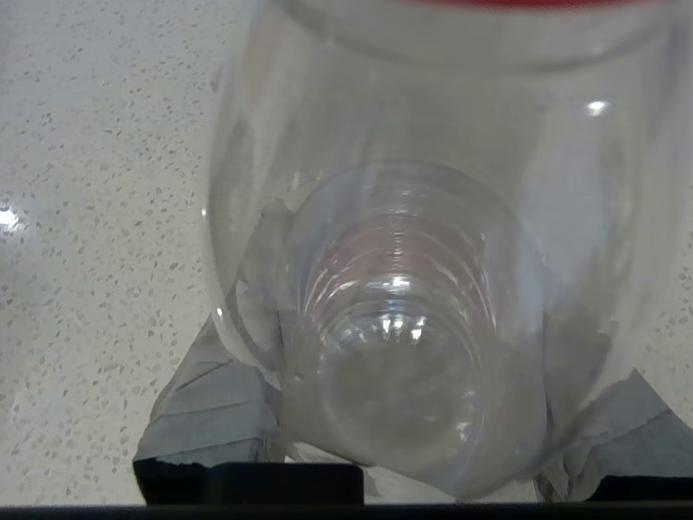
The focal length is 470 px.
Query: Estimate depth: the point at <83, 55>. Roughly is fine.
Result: 217 mm
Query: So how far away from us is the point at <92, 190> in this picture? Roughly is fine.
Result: 197 mm
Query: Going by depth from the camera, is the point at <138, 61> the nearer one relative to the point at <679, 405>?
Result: no
